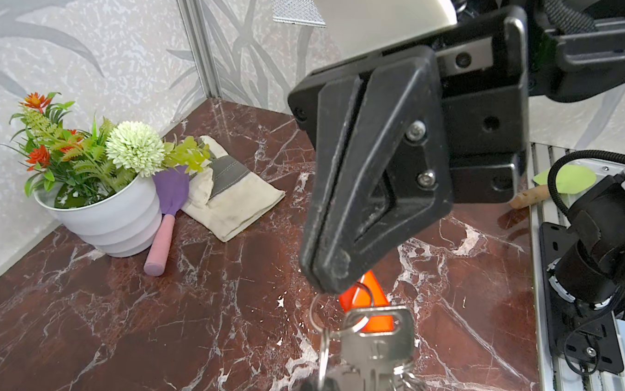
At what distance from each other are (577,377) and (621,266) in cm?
12.8

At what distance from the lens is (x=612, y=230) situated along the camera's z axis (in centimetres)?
29.6

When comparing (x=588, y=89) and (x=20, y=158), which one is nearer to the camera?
(x=588, y=89)

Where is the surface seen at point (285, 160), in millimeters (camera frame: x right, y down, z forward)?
(-51, -60, 609)

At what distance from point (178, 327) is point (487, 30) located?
41.4cm

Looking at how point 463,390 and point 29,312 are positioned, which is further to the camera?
point 29,312

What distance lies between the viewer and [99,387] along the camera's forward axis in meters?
0.341

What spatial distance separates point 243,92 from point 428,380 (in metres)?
0.725

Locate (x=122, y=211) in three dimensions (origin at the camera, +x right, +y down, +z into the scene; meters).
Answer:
(-0.242, 0.020, 0.401)

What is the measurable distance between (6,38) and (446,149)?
1.996 feet

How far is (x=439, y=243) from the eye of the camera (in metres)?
0.460

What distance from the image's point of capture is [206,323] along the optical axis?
387mm

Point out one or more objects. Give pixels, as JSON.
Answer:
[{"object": "red tag", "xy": [362, 297]}]

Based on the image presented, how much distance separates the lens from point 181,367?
352 millimetres

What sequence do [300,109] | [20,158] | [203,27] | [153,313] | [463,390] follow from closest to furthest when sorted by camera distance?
[300,109] < [463,390] < [153,313] < [20,158] < [203,27]

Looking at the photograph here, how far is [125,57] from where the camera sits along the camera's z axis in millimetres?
622

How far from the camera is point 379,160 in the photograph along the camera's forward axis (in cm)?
10.8

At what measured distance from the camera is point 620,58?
16.3cm
